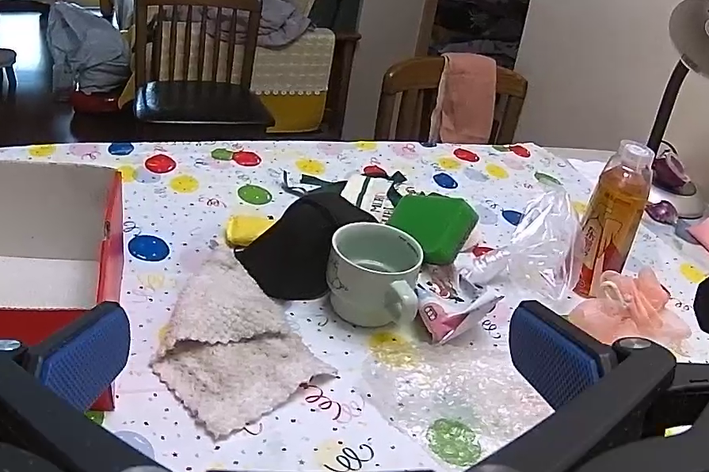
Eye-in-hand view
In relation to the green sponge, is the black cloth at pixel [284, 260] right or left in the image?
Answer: left
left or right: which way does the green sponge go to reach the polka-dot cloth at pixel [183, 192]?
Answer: left
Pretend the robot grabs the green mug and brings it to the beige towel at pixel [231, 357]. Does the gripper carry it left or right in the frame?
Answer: left
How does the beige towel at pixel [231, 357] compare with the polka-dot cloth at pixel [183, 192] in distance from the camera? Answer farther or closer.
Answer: closer
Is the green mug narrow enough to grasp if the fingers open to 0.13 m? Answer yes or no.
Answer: Yes.
